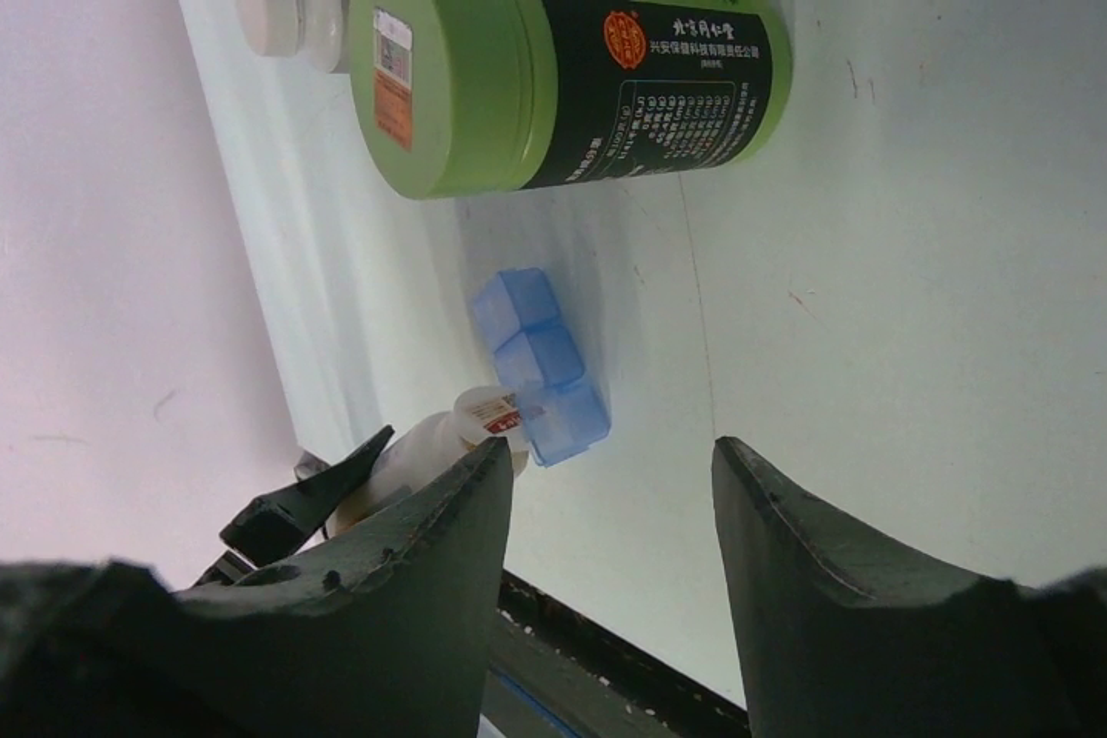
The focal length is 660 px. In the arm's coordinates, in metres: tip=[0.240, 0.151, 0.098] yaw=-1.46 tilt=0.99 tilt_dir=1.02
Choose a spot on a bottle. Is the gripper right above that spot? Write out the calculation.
Bottle: at (448, 434)
Going straight down, the gripper lands at: (829, 368)
Error right in the picture ~ -0.128 m
Error up in the picture ~ -0.048 m
Picture right, in the arm's axes = (cos(yaw), sin(yaw)) = (cos(-1.46), sin(-1.46)) = (0.111, -0.994)
Picture up, in the arm's axes = (-sin(yaw), cos(yaw)) = (0.994, 0.111)
Move = error right * picture right + error up * picture up = -0.128 * (0.111, -0.994) + (-0.048) * (0.994, 0.111) = (-0.062, 0.122) m
New position = tip + move = (0.240, 0.151) + (-0.062, 0.122) = (0.178, 0.273) m
Distance to move = sqrt((-0.062)**2 + 0.122**2) = 0.137 m
Lined up (within 0.02 m)? 0.137 >= 0.02, so no
